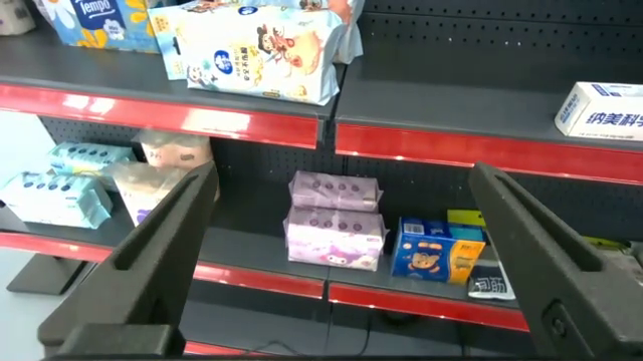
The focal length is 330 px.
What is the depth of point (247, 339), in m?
0.950
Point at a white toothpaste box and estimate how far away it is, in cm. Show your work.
Location: (601, 110)
Opposite edges: (598, 137), (600, 83)
Span in the image = √((600 - 598)² + (137 - 83)²) = 54 px
Actual span ≈ 6.5 cm
Distance from the camera = focal length · actual span / span in the image = 330 · 6.5 / 54 = 39.7 cm
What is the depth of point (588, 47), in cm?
58.4
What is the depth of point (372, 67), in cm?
54.1
